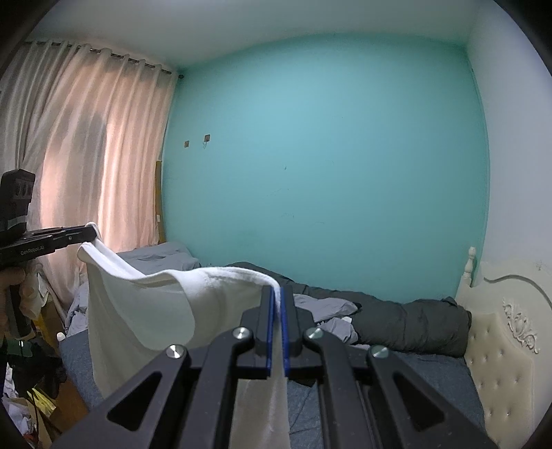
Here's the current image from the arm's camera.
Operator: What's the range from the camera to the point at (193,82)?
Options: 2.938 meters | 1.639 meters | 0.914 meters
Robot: 1.639 meters
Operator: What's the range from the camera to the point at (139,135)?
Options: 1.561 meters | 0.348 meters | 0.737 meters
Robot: 1.561 meters
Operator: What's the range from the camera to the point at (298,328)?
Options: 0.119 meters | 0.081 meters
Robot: 0.081 meters
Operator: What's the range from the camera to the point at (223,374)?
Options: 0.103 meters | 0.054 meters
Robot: 0.054 meters
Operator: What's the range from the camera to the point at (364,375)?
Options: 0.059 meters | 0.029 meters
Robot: 0.059 meters
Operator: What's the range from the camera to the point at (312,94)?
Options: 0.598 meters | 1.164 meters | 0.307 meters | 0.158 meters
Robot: 1.164 meters
